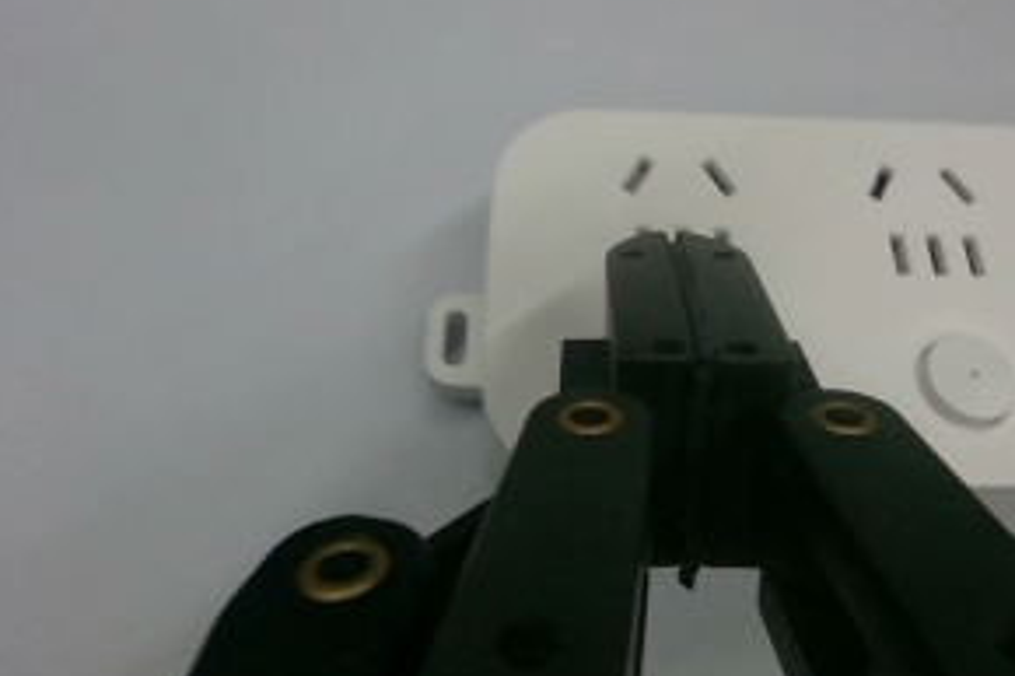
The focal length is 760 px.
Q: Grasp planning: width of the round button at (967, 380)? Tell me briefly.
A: About 15 mm.
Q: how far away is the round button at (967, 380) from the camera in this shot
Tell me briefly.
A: Its depth is about 116 mm.
